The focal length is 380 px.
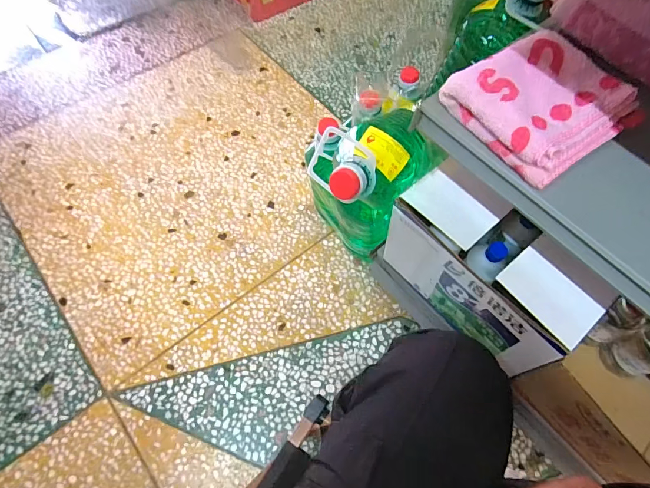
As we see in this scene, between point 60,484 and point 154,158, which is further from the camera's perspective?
point 154,158

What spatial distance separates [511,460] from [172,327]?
769mm

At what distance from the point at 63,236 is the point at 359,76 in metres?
0.94

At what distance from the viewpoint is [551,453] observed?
65.0 cm

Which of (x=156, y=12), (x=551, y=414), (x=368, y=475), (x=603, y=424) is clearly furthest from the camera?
(x=156, y=12)

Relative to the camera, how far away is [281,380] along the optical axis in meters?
0.83

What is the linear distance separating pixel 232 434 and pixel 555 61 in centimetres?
83.1

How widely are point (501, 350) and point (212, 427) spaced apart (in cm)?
57.9

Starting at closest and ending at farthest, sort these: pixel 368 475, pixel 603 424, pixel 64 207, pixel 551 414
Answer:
pixel 368 475 < pixel 603 424 < pixel 551 414 < pixel 64 207

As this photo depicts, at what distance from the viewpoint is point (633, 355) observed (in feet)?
1.90

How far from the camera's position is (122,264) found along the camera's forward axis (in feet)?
3.21

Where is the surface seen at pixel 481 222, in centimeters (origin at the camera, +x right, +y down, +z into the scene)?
(23.4, -3.2, 54.6)

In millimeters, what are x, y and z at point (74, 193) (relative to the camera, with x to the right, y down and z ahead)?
(-641, -130, 1070)

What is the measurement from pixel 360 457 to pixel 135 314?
731 millimetres

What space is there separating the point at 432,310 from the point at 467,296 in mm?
138

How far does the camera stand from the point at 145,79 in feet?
4.20

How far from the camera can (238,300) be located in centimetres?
91.4

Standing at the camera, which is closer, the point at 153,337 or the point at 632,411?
the point at 632,411

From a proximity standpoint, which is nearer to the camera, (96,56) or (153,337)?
(153,337)

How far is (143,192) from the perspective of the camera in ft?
3.49

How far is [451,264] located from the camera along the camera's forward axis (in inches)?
22.01

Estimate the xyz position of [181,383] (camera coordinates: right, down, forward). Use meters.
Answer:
(-0.295, 0.292, 0.837)

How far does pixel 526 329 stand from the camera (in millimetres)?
499
